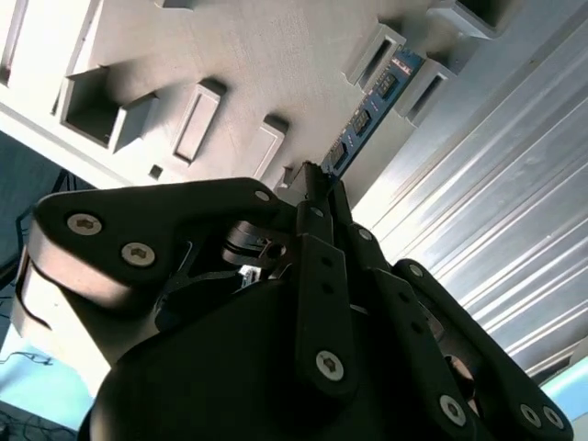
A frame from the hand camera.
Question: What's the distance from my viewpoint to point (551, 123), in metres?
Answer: 0.237

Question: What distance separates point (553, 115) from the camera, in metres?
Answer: 0.235

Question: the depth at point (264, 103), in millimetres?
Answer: 241

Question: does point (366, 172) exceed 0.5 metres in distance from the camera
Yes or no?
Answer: No.

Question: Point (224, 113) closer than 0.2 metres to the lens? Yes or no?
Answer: No.

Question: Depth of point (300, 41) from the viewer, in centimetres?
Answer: 22.0

